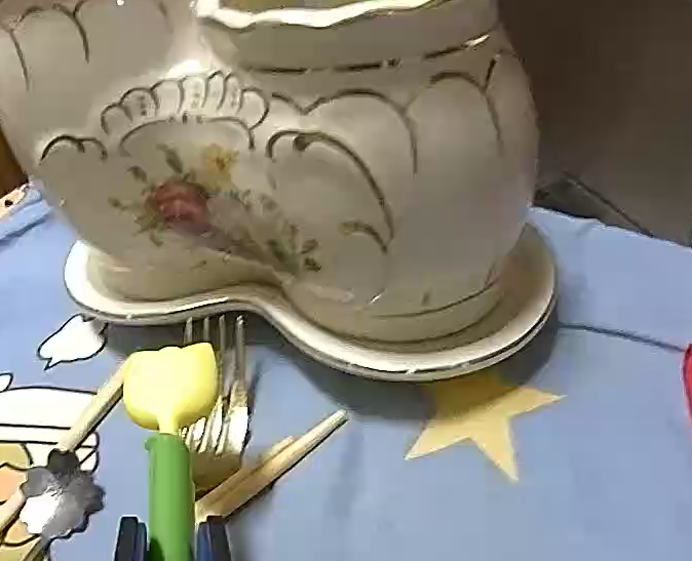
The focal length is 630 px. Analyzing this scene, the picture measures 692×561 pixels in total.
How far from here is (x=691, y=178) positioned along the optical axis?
0.333 meters

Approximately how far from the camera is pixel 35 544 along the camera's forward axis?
0.527ft

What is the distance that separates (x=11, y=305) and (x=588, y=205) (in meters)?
0.382

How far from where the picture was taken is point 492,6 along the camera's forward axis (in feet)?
0.458

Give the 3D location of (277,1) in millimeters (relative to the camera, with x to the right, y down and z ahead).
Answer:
(-15, -84, 177)

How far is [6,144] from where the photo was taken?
0.760 metres

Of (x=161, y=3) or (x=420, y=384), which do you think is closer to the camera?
(x=161, y=3)

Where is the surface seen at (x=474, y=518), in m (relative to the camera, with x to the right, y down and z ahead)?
(0.037, 0.061, 0.159)

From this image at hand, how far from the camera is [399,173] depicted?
143mm

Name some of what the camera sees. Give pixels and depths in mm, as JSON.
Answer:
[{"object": "flower-ended spoon", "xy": [62, 499], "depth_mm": 169}, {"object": "cream boot-shaped ceramic holder", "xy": [267, 156], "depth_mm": 151}, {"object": "blue cartoon-print cloth", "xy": [534, 535], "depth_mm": 153}]

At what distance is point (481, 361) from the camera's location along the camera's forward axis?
176 millimetres

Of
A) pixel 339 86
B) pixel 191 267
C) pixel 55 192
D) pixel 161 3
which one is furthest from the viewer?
pixel 191 267

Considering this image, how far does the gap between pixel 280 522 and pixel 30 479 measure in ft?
0.271

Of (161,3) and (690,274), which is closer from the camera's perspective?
(161,3)

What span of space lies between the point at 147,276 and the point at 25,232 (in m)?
0.132

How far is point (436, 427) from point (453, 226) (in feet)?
0.209

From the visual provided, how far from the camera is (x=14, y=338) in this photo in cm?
24.0

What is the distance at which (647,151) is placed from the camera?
1.184 feet
